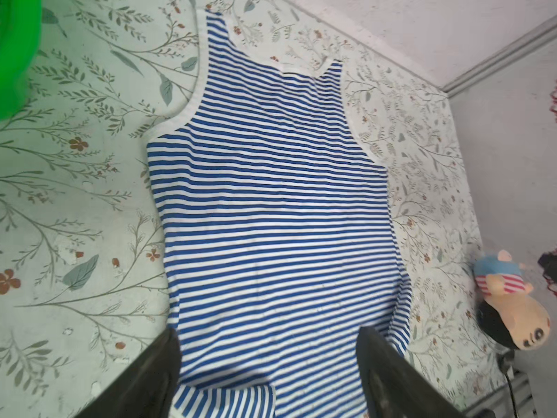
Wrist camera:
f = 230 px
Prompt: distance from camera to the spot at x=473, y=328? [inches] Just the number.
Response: 19.4

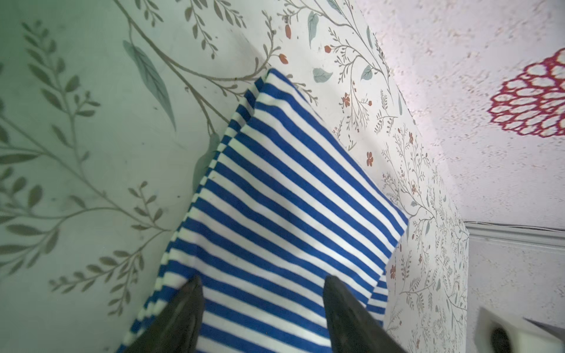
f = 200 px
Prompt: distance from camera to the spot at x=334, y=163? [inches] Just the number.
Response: 5.2

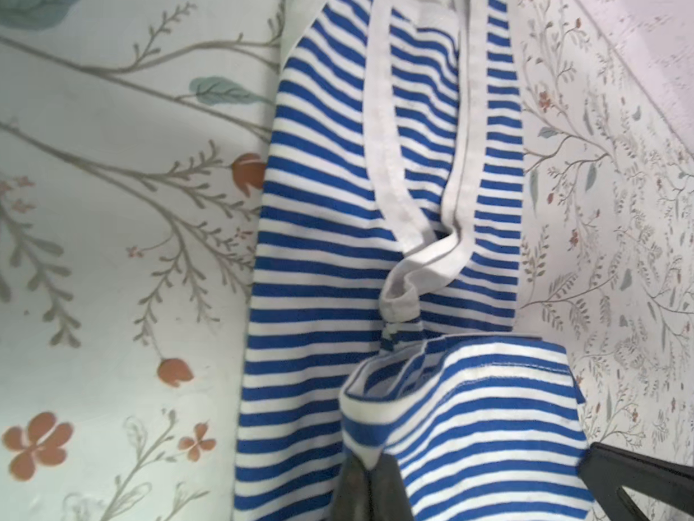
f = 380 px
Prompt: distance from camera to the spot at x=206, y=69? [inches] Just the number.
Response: 5.7

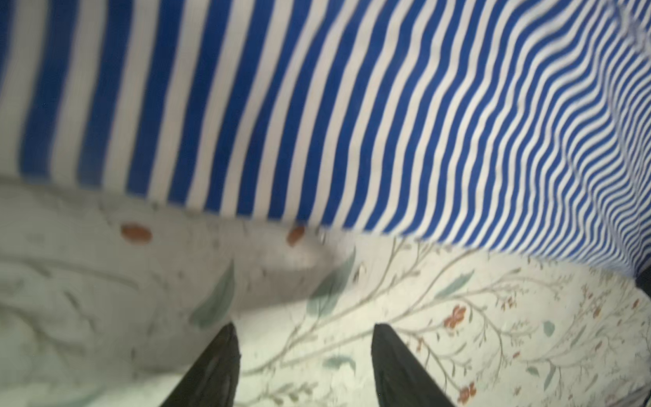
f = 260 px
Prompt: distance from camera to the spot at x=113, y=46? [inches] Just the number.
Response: 2.3

